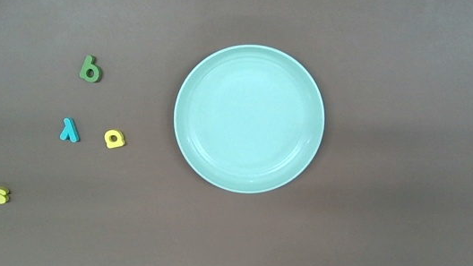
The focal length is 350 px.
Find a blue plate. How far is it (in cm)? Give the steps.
Pixel: (249, 107)
Edge pixels: (174, 119), (323, 119)
Size in pixels = 323 - 174 = 149 px
Real size: about 19.7 cm
Depth = focal length * real size / size in pixels = 350 * 19.7 / 149 = 46.3 cm
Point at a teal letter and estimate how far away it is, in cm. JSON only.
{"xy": [70, 133], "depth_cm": 48.5}
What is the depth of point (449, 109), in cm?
47.2
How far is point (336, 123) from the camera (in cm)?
48.1
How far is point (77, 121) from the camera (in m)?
0.488
